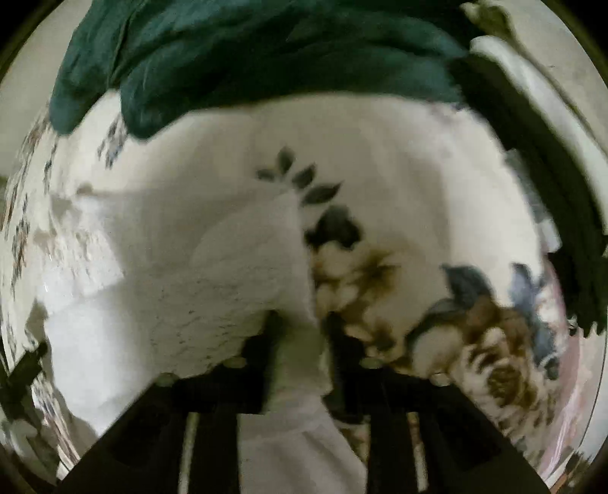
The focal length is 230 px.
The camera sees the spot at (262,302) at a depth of 0.11 metres.
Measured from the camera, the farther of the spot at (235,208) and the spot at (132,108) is the spot at (132,108).
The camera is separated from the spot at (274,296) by 0.11 metres.
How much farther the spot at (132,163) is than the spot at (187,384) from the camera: 0.07 metres.
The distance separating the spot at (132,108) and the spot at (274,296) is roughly 0.21 metres.
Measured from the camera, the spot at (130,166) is 0.13 metres away.
